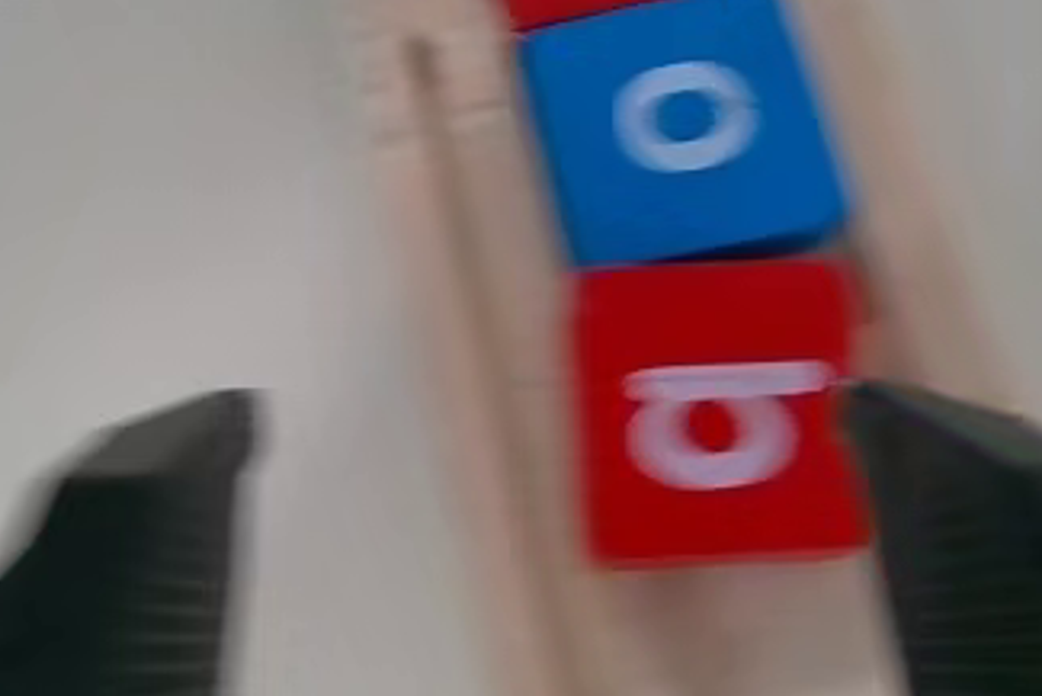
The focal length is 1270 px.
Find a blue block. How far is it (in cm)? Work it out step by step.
Pixel: (684, 139)
Edge pixels: (550, 169), (811, 103)
Size in pixels = √((811 − 550)² + (169 − 103)²) = 269 px
True size ≈ 3.1 cm
Depth = focal length × true size / size in pixels = 1270 × 3.1 / 269 = 14.6 cm
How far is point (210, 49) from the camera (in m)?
0.168
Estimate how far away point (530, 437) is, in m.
0.145
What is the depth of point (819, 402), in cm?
13.3
